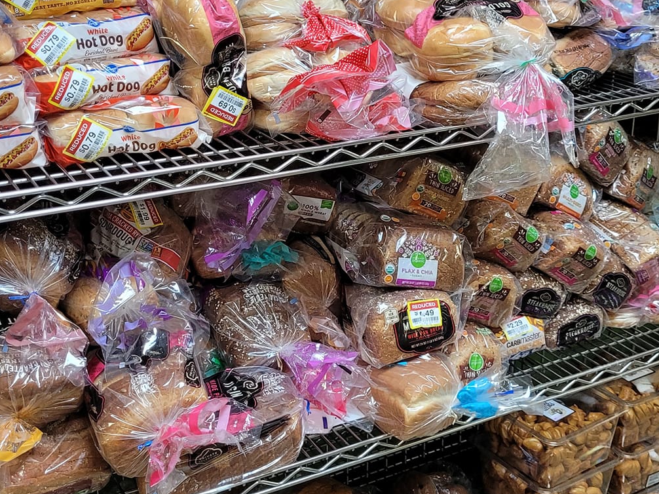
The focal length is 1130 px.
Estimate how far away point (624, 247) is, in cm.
174.7
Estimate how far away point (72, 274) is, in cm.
140.8
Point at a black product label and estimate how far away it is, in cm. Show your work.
Pixel: (474, 0)
Opposite edges: (432, 5), (519, 6)
Size in pixels = sqrt((519 - 432)^2 + (6 - 5)^2) = 87 px
Real size ≈ 11.3 cm
Depth = focal length * real size / size in pixels = 1130 * 11.3 / 87 = 146.8 cm
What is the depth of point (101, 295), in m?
1.392
